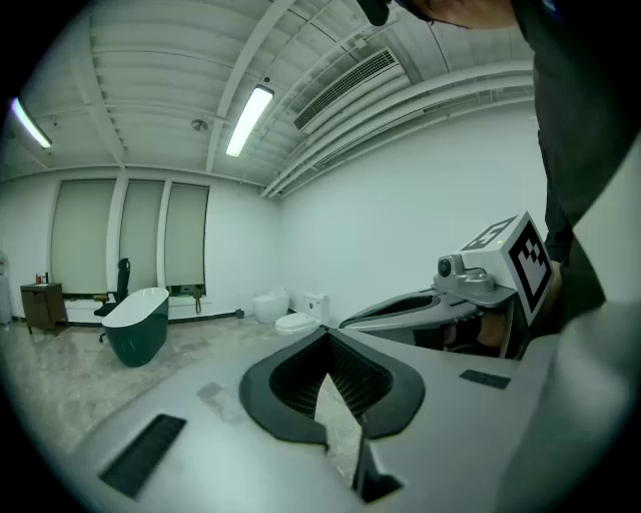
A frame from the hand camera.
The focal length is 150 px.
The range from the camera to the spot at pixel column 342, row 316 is 201.0 cm.
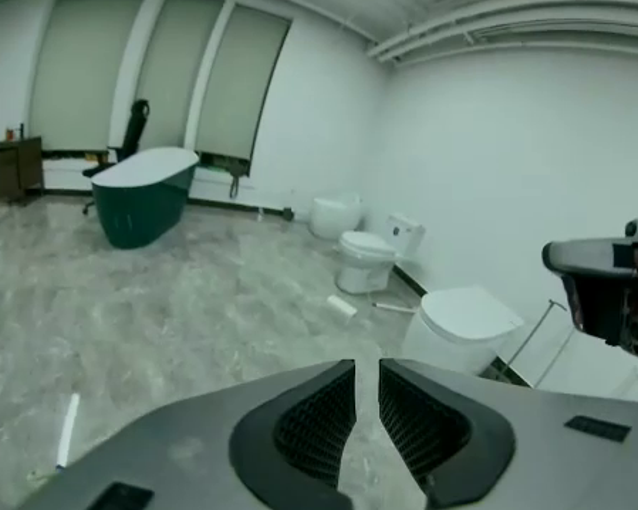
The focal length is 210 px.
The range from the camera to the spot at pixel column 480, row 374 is 104.6 cm.
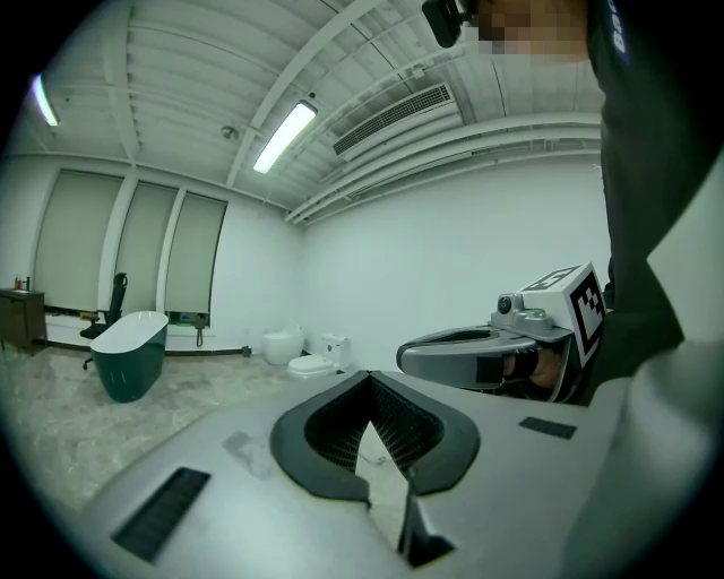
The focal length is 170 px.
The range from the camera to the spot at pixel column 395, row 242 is 196.7 cm.
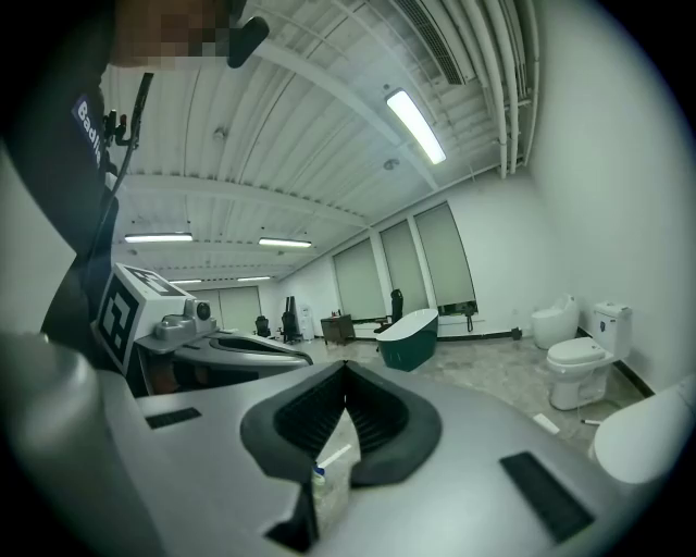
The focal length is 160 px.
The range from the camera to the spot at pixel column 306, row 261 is 550.6 cm.
